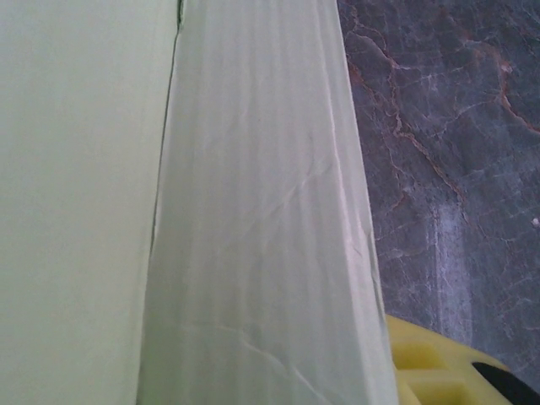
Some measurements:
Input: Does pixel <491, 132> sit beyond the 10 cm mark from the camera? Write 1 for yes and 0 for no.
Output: 1
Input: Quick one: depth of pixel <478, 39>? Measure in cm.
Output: It's about 20.7 cm away.
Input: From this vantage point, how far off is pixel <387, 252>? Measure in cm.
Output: Around 16.3 cm.
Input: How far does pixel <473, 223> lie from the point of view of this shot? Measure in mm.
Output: Pixel <473, 223> sits about 167 mm away.
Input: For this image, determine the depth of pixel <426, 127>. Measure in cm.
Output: Around 18.7 cm.
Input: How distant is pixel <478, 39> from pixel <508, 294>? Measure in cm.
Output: They're about 15.7 cm apart.
